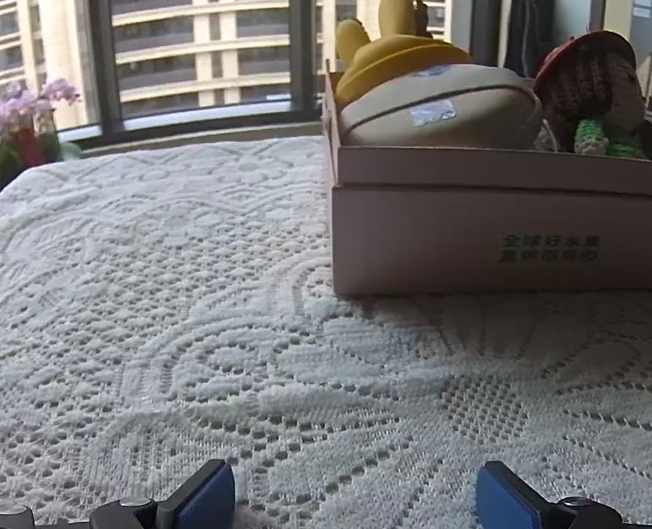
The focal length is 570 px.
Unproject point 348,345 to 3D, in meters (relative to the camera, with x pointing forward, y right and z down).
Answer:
(0.217, 0.009, 0.031)

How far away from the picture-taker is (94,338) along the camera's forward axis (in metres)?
0.226

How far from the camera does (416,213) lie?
0.229 meters

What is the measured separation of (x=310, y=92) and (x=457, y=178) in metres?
1.793

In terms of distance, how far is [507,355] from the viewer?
0.210 m

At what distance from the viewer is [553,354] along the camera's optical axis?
209 mm

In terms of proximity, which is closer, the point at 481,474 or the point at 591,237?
the point at 481,474

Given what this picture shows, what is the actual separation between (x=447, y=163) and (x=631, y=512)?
5.73 inches

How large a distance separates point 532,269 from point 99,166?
0.341 meters

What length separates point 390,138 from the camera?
245 mm

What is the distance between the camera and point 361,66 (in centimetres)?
31.1

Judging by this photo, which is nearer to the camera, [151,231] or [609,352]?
[609,352]

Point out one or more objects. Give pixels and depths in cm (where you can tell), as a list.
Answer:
- beige soft pouch (442, 109): 24.3 cm
- pinkish cardboard box (525, 241): 23.5 cm
- lace-covered table (124, 332)
- yellow plush toy (389, 41): 30.8 cm
- crocheted doll (586, 82): 27.6 cm

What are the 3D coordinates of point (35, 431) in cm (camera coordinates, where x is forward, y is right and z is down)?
(17.7, -10.5, 5.6)

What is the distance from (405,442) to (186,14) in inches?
73.65

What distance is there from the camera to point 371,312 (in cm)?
23.9

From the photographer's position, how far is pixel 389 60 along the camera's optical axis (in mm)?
298
